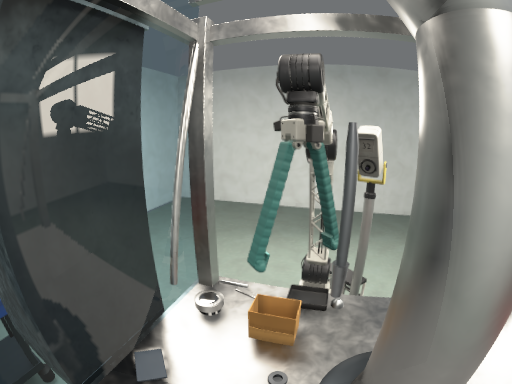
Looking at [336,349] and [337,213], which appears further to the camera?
[337,213]

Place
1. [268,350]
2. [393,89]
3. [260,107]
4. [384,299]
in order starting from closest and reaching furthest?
[268,350] < [384,299] < [393,89] < [260,107]

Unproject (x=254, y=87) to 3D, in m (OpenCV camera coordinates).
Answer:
(-0.033, -2.287, 5.191)

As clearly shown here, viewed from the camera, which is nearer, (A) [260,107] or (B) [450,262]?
(B) [450,262]

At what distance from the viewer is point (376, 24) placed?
643 millimetres

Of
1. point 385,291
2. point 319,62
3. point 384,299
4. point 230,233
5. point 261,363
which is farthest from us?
point 230,233

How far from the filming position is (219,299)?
0.861 metres

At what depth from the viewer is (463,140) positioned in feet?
0.726

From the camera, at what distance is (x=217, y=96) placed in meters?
5.487

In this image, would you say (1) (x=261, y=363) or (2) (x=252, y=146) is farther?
(2) (x=252, y=146)

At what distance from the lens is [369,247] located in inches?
134.56

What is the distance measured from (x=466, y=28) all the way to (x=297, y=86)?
1.119ft

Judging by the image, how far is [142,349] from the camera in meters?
0.636

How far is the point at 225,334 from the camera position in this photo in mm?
745

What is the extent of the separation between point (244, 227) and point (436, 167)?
4.114 meters

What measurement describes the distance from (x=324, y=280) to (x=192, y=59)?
3.921 feet

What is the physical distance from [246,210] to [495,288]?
509.3 cm

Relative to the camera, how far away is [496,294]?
0.655ft

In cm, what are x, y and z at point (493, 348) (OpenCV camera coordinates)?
(82.3, 54.3, 46.6)

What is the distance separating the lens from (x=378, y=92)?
14.551 ft

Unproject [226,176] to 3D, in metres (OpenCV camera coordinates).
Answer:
(-0.690, -0.363, 5.857)

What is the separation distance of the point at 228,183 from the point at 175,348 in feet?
17.318

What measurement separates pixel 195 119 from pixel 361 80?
476.6 cm
